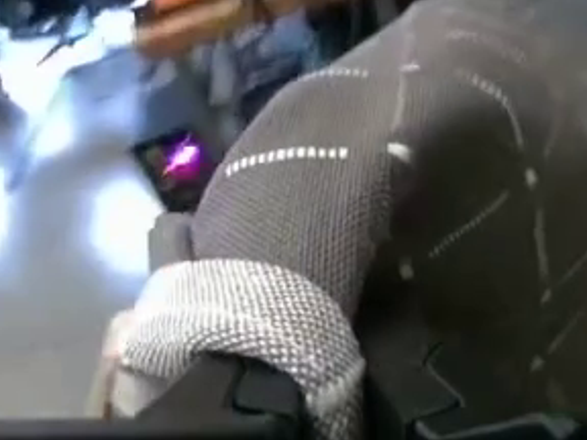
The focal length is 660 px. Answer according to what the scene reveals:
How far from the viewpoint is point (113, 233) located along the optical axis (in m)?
2.624

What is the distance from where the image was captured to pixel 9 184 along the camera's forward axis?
10.819ft

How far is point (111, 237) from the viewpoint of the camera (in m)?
2.602

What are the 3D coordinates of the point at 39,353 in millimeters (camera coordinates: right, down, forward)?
(-853, 447, 2175)

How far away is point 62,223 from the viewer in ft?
9.240

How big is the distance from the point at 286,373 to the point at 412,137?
0.046m

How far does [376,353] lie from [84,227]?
279.5cm

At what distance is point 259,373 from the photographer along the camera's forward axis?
0.068 meters

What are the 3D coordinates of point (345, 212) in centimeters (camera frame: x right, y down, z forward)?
(0.7, -0.1, 9.1)

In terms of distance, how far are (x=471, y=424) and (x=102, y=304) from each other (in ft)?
7.695

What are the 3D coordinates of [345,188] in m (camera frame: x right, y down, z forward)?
(0.007, -0.005, 0.093)

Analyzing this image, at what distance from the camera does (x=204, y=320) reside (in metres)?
0.076

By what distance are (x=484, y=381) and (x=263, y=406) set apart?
0.074 ft

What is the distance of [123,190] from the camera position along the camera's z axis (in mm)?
2873

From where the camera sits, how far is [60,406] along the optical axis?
195.1cm

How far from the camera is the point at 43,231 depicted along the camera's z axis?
2.820 meters
